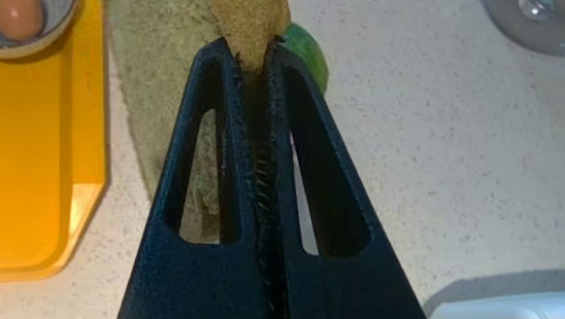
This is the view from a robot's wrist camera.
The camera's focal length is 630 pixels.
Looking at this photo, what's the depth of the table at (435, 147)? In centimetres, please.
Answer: 58.2 cm
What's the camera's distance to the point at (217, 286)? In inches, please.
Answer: 3.2 in
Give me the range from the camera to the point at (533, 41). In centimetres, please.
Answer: 61.1 cm
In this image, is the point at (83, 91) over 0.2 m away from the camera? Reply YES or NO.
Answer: YES
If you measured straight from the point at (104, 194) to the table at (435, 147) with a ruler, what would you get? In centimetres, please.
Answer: 29.3 cm
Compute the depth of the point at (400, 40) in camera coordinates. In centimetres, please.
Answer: 60.7 cm
